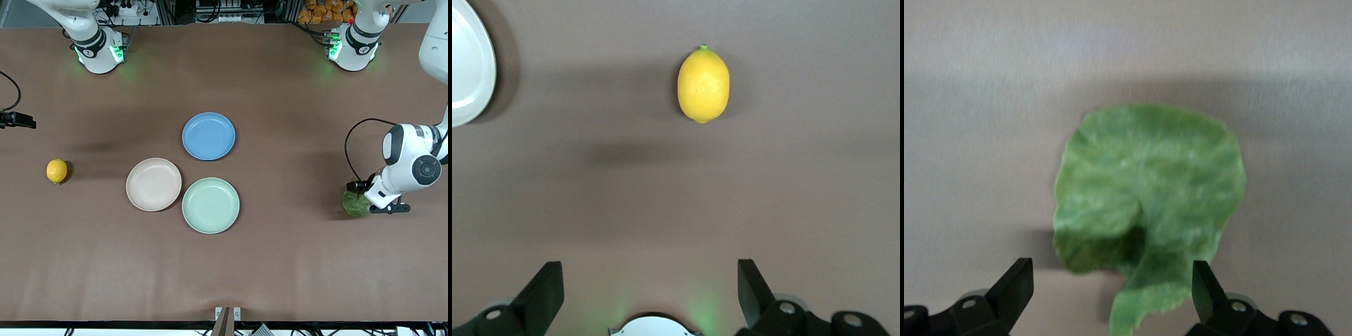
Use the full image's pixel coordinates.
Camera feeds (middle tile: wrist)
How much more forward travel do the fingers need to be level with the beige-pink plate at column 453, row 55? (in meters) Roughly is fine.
0.25 m.
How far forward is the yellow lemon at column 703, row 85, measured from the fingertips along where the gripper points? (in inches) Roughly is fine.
7 in.
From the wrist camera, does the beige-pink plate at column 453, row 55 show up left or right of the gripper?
Left.
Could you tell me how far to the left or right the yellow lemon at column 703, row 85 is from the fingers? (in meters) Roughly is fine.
Right 0.05 m.
